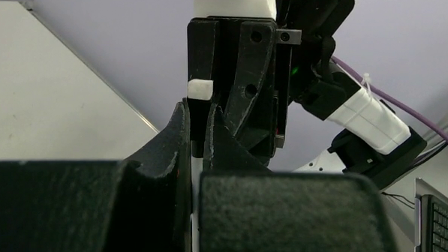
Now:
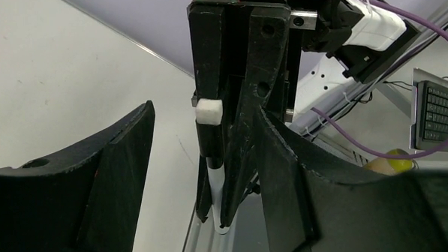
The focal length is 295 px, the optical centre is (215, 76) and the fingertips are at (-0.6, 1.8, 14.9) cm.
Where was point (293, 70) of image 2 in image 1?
[281, 91]
